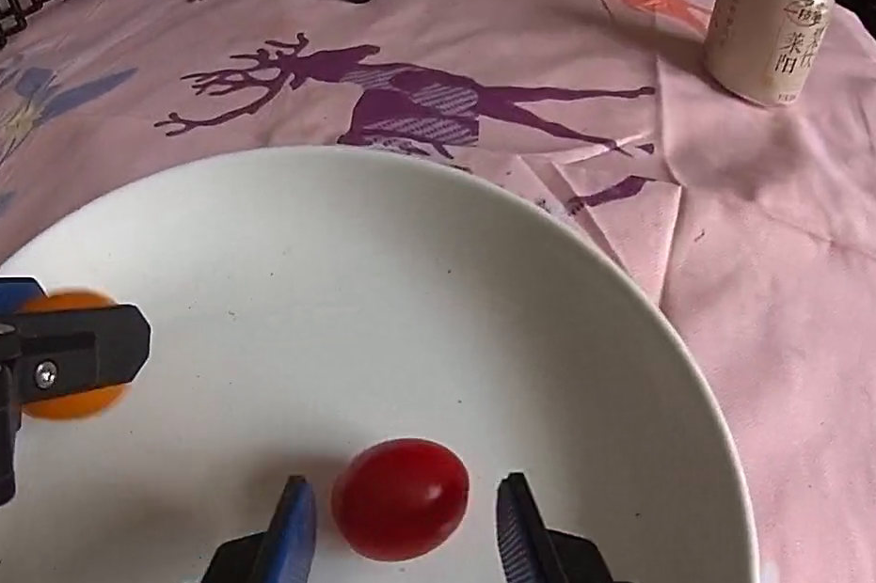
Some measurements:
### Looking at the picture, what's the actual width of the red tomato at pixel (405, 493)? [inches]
1.3 in

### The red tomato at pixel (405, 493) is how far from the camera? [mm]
126 mm

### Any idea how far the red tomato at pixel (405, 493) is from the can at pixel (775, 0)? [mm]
289 mm

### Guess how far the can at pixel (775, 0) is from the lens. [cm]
20.9 cm

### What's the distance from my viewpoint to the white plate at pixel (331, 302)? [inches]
7.2 in

